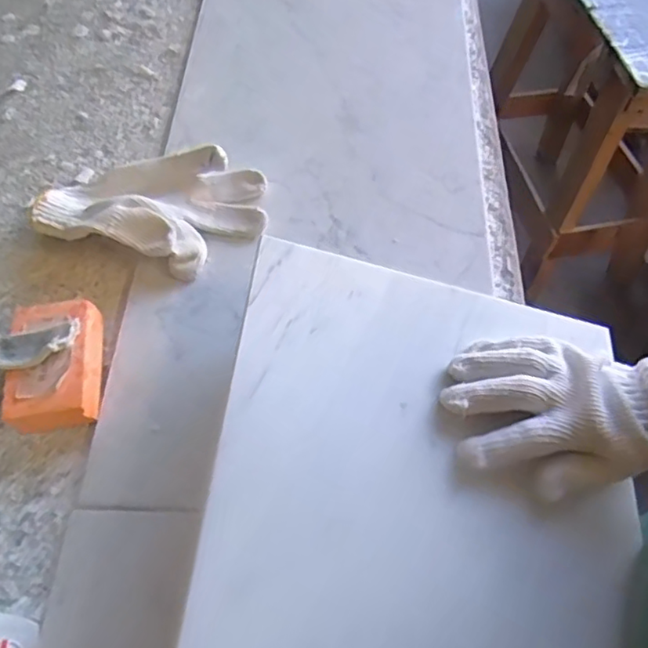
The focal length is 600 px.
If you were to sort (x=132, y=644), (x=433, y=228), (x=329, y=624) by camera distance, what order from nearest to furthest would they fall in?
(x=329, y=624)
(x=132, y=644)
(x=433, y=228)

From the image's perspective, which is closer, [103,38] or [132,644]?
[132,644]

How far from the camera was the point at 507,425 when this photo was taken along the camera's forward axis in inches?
15.93

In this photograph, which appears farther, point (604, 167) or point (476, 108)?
point (604, 167)

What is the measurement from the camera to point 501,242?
539 mm

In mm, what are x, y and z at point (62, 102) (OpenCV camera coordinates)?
(-263, -223, 618)

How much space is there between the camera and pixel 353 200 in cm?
54.6

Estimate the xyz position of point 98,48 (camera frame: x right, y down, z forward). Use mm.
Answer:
(-243, -298, 661)

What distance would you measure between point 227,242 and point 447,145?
0.240 meters

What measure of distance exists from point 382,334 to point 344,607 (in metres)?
0.180

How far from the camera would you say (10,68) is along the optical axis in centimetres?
64.1

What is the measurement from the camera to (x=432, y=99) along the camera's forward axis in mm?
622

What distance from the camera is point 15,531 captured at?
16.66 inches

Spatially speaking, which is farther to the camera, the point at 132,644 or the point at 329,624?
the point at 132,644

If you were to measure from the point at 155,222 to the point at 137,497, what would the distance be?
0.216 metres

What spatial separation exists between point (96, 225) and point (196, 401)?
16.3 cm

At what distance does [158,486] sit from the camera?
0.427 m

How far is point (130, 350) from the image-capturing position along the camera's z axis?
18.73 inches

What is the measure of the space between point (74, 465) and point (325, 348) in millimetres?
200

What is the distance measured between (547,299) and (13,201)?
103.5 cm

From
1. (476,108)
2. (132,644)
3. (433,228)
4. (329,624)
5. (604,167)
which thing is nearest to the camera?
(329,624)

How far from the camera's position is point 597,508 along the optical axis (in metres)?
0.399

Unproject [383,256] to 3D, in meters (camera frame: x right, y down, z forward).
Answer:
(0.052, -0.058, 0.518)
